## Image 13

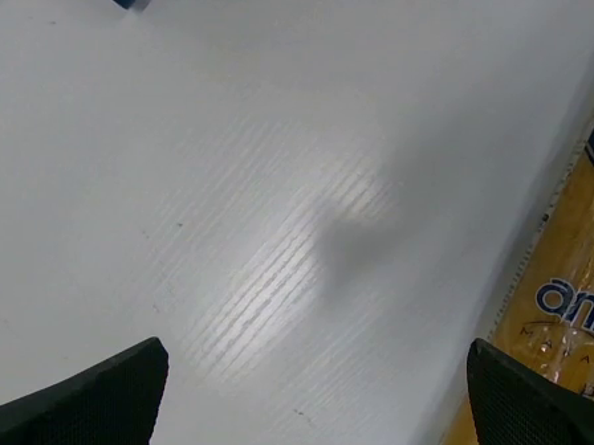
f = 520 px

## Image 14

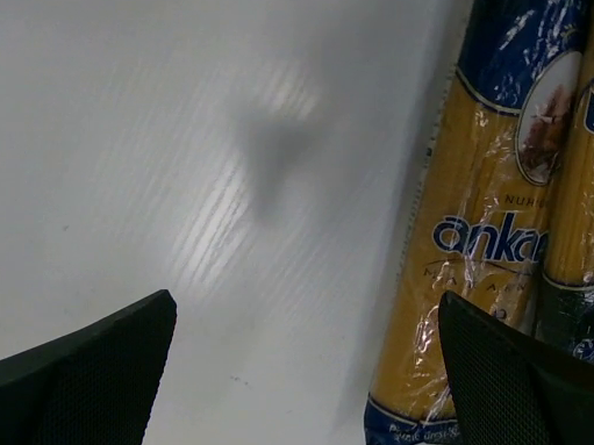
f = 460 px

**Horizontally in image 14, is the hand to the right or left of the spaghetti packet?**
left

